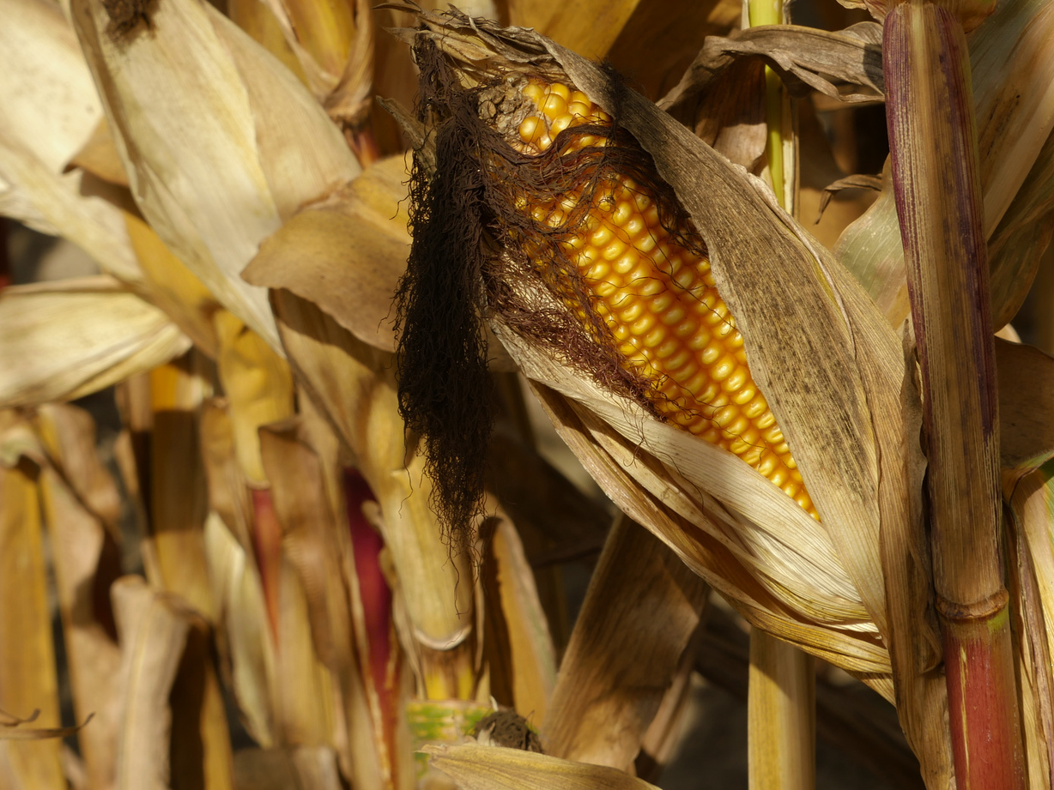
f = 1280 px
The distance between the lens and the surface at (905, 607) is 14 inches.
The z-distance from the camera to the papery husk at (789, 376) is 14 inches.
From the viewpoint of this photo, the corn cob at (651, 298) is 15 inches away.
